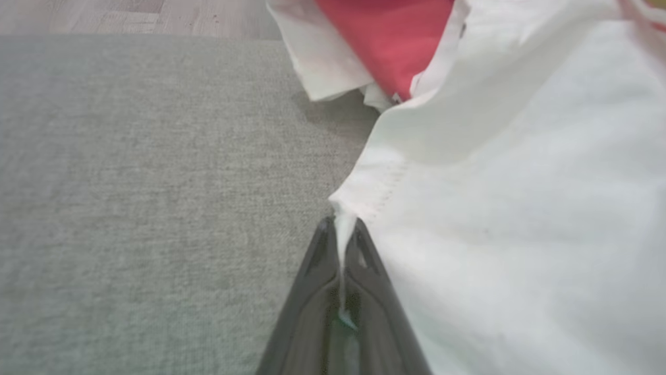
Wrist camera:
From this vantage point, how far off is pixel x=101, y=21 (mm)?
Roughly 798 mm
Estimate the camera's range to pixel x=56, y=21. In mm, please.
Roughly 768 mm
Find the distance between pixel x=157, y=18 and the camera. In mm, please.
Roughly 850 mm
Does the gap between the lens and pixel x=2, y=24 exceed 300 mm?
Yes
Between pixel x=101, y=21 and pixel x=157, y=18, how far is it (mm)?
Roughly 128 mm
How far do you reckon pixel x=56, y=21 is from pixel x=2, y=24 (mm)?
Roughly 111 mm
